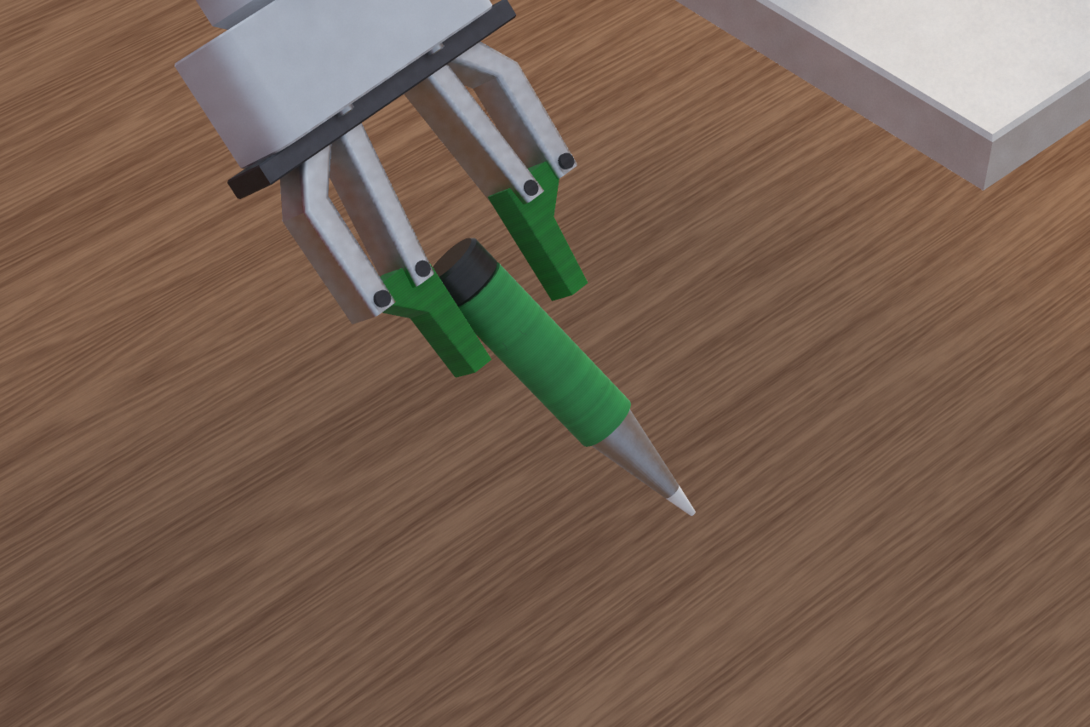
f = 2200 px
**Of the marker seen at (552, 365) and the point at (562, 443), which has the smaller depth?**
the marker seen at (552, 365)

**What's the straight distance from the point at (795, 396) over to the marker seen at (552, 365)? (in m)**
1.31 m

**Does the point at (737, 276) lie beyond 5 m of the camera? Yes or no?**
no

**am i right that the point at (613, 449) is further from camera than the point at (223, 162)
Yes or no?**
no

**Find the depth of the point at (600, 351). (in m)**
1.93 m

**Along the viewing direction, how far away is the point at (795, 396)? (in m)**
1.89 m

